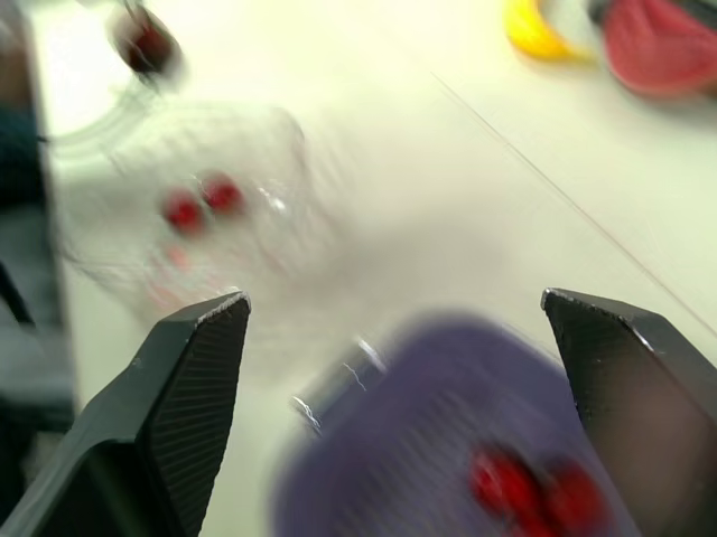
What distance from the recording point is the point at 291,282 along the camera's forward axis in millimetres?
320

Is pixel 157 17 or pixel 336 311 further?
pixel 157 17

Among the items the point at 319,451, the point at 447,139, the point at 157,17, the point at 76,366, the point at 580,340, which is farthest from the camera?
the point at 157,17

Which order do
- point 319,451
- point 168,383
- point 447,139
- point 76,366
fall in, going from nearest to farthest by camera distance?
point 168,383, point 319,451, point 76,366, point 447,139

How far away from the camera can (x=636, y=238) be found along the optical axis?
12.72 inches

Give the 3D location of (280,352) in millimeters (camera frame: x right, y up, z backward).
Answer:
(-52, -56, -289)

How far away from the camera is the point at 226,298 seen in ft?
0.32

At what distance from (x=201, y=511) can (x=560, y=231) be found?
324 millimetres

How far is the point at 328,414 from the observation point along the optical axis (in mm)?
197

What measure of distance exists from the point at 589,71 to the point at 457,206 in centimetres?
22.3

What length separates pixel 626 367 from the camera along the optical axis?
0.234 feet

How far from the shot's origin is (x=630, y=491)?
7.1 cm

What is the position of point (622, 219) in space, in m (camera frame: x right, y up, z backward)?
(0.201, 0.036, -0.334)

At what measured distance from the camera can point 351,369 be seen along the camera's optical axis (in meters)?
0.28

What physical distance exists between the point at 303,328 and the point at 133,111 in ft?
1.05

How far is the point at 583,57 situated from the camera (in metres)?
0.44

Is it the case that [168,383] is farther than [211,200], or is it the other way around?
[211,200]

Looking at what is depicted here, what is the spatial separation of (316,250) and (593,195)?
0.23 metres

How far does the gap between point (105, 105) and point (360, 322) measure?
37.8cm

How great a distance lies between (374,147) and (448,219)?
4.09 inches

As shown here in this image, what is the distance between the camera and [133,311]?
0.32m

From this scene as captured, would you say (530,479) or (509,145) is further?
(509,145)

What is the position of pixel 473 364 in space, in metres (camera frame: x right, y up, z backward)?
(0.060, -0.051, -0.232)
